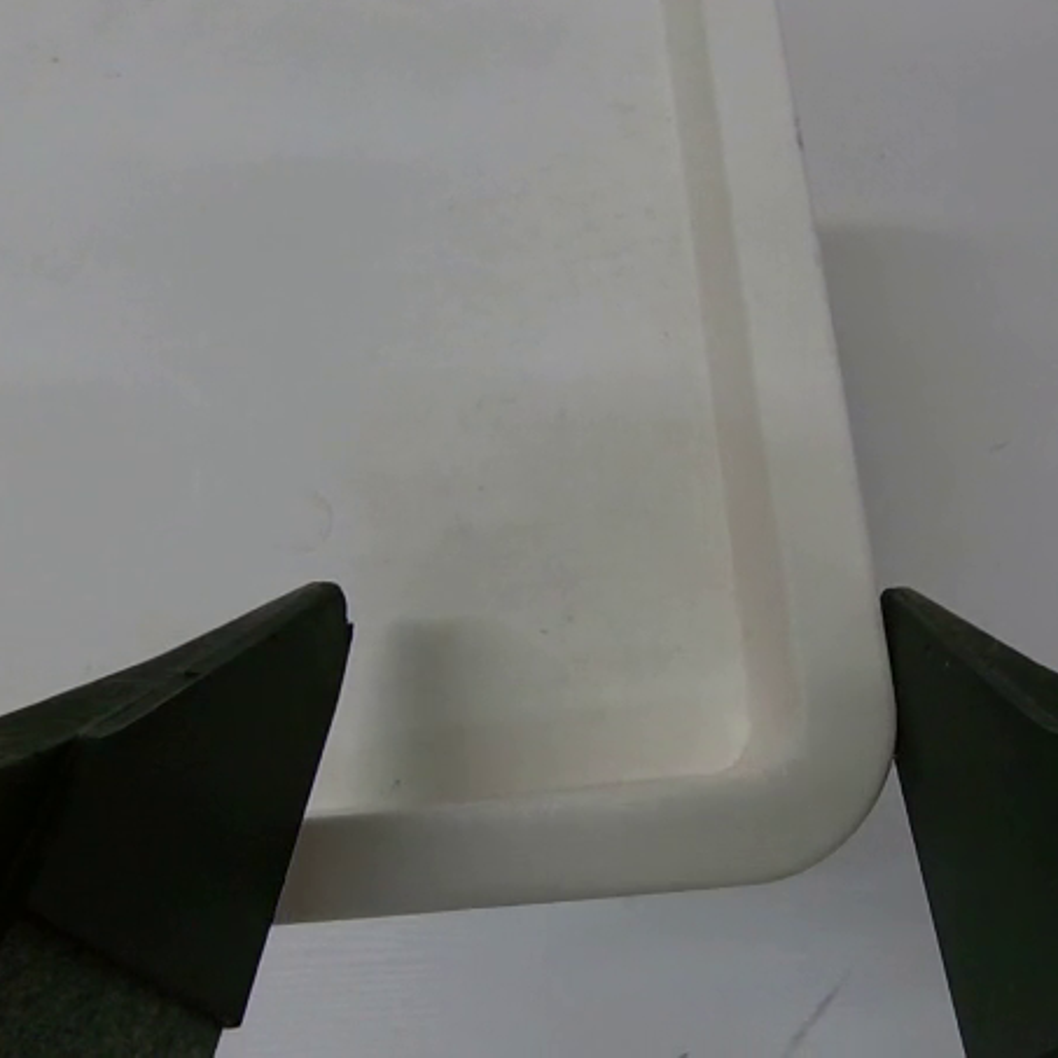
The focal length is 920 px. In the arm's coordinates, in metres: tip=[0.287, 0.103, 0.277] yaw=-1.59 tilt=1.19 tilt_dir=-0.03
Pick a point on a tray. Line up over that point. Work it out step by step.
Tray: pixel (379, 265)
Where the gripper would land: (610, 631)
Offset right in the picture ≈ -0.049 m
Offset up in the picture ≈ 0.076 m
Picture right, in the arm's axes = (cos(yaw), sin(yaw)) = (cos(-1.59), sin(-1.59)) = (-0.019, -1.000)
Picture up, in the arm's axes = (-sin(yaw), cos(yaw)) = (1.000, -0.019)
Move = offset right × picture right + offset up × picture up = -0.049 × (-0.019, -1.000) + 0.076 × (1.000, -0.019) = (0.077, 0.048) m
New position = tip + move = (0.287, 0.103) + (0.077, 0.048) = (0.364, 0.151) m
Length of the move = √(0.077² + 0.048²) = 0.091 m
Already lined up (within 0.02 m)? 0.091 ≥ 0.02, so no
